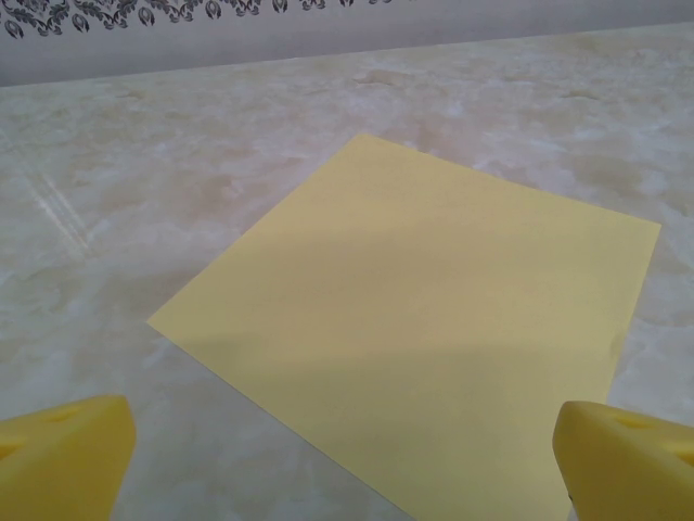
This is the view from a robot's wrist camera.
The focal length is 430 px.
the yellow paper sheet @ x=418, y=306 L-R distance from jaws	4 centimetres to the right
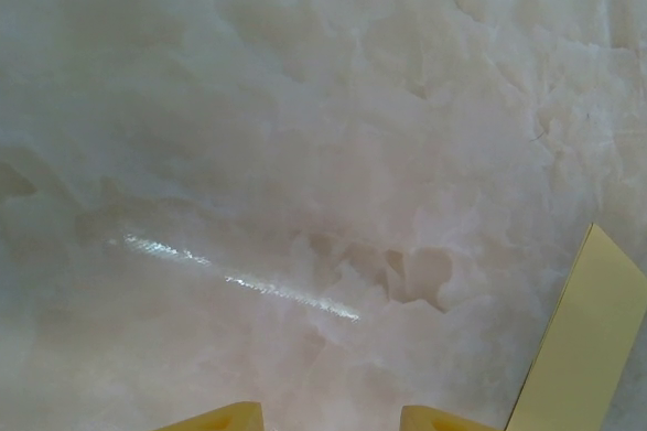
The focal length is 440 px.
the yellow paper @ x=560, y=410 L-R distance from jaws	14 centimetres to the right
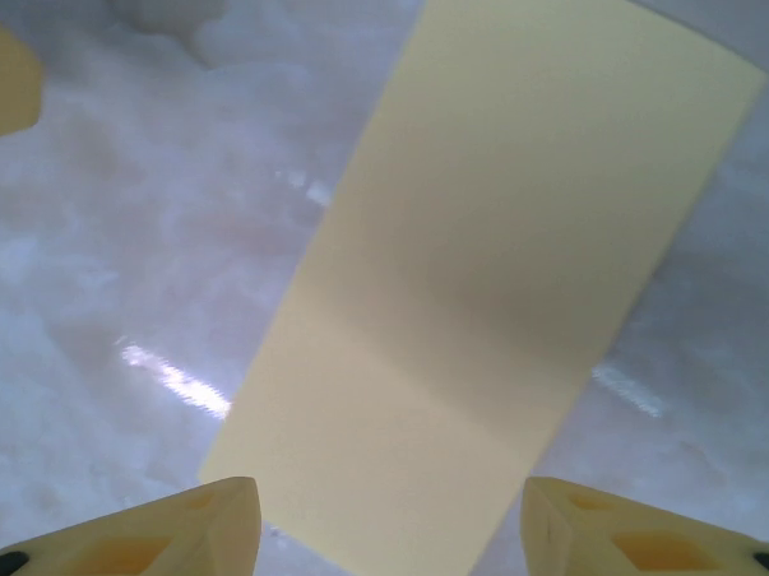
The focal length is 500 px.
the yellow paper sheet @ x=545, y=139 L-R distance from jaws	5 centimetres to the right
